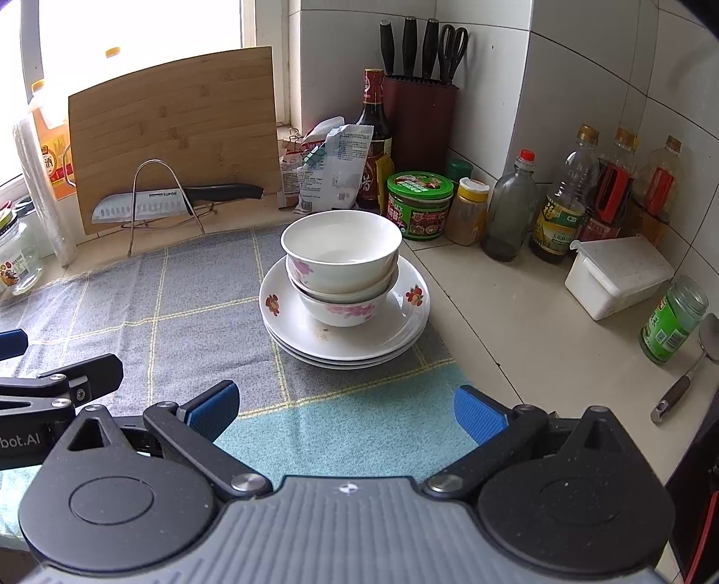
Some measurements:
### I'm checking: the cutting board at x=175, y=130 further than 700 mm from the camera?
No

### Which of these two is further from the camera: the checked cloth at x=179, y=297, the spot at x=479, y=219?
The spot at x=479, y=219

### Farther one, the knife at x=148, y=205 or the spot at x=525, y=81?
The knife at x=148, y=205

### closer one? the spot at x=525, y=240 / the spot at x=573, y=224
The spot at x=573, y=224

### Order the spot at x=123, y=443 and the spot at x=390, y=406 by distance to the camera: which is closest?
The spot at x=123, y=443

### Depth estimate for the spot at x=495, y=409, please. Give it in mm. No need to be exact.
101 mm

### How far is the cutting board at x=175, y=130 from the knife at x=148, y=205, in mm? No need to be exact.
124 mm

